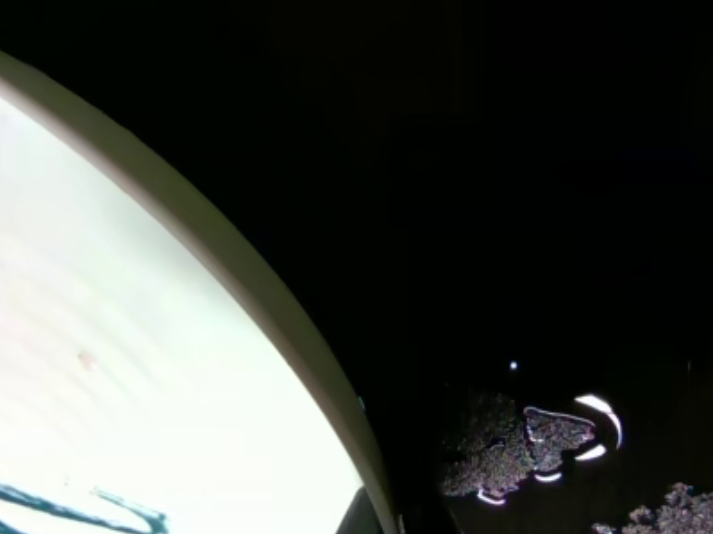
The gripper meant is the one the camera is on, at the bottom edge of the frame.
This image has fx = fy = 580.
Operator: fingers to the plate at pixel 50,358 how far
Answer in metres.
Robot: 0.069 meters
